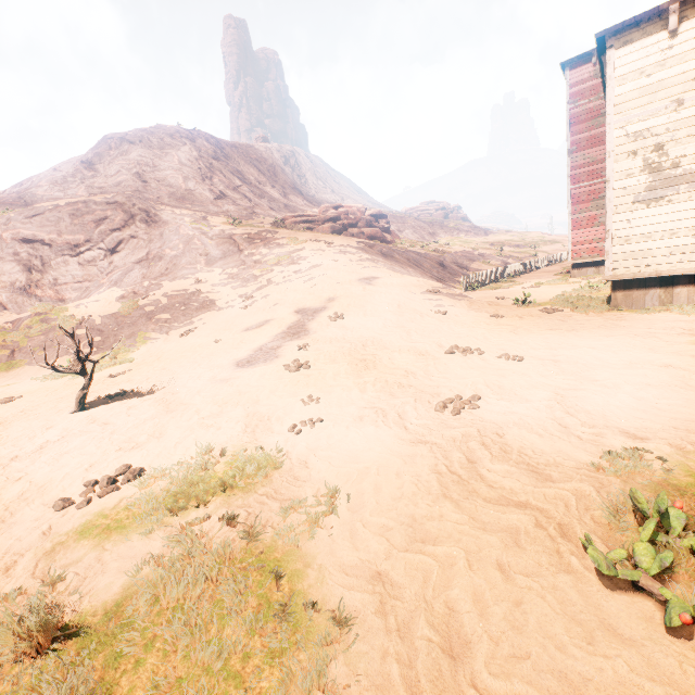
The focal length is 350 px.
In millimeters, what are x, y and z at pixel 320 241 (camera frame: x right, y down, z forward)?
(-1753, -6974, 22891)

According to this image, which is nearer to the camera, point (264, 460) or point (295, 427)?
point (264, 460)

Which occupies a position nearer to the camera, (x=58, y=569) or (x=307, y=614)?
(x=307, y=614)

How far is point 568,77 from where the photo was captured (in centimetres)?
1809

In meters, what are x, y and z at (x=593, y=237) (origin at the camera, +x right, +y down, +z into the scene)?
(13.55, -6.07, 19.14)

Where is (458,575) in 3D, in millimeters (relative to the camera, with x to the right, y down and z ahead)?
(761, 1556, 2377)

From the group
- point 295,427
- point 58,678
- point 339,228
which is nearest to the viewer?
point 58,678

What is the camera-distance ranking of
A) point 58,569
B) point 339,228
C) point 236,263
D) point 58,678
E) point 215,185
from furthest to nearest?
1. point 215,185
2. point 339,228
3. point 236,263
4. point 58,569
5. point 58,678

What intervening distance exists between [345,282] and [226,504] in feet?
44.0

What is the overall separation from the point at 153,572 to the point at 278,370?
235 inches

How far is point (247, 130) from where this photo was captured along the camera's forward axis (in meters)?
79.5

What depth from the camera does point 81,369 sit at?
308 inches

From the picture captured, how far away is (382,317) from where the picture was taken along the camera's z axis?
11.6 meters

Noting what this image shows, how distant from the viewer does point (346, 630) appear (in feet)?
7.03

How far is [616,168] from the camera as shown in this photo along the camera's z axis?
30.8ft

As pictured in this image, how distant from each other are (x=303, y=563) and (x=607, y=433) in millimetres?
3558

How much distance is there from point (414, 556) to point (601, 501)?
1.64 meters

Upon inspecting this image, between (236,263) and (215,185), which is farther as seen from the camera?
(215,185)

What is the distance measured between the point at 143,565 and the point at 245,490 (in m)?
1.08

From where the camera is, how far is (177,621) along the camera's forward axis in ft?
7.39

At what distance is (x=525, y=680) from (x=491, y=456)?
2.10 m

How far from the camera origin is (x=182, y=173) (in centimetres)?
3634

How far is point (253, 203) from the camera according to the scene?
3853 centimetres
